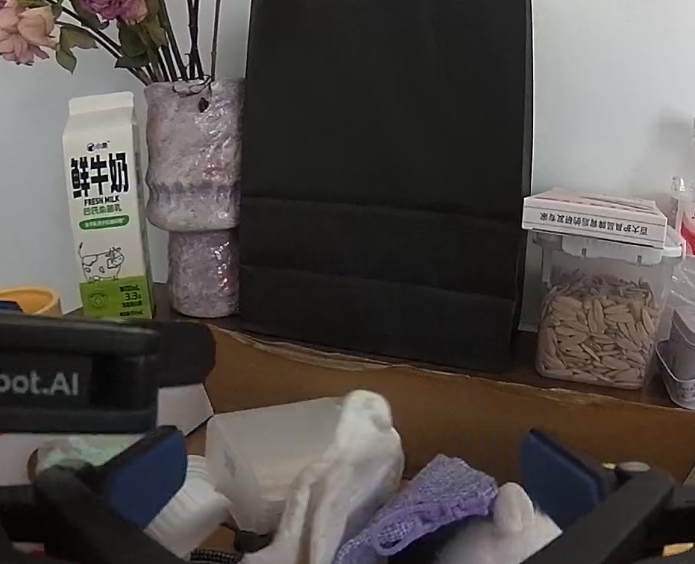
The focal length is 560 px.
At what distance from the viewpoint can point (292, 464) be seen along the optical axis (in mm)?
248

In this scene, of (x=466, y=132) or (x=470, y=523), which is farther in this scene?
(x=466, y=132)

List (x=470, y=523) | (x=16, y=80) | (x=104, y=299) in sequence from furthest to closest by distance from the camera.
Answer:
(x=16, y=80)
(x=104, y=299)
(x=470, y=523)

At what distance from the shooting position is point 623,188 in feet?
1.56

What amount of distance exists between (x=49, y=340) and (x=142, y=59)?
501 millimetres

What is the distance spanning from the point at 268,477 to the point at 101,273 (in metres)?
0.36

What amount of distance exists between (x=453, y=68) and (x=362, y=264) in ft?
0.59

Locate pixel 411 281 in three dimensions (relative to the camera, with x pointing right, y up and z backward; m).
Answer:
(0.053, 0.001, -0.458)

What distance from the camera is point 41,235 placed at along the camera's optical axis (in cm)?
79.1

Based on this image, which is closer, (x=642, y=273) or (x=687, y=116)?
(x=642, y=273)

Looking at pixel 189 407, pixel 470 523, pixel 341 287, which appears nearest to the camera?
pixel 470 523

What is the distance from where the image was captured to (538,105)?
1.597ft

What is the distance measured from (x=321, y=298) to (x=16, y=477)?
1.041 ft

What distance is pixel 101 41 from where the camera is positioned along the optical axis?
0.48 meters

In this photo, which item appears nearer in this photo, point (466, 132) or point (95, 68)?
point (466, 132)

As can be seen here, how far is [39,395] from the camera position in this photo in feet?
0.27

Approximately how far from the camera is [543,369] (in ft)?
1.42

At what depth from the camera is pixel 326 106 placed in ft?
1.50

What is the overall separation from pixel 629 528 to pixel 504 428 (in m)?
0.22

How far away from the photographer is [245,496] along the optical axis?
24.3cm

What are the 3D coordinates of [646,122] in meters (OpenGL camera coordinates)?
(0.279, 0.152, -0.450)

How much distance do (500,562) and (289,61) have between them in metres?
0.43

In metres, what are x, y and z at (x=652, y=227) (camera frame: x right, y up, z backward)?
(0.192, 0.036, -0.313)
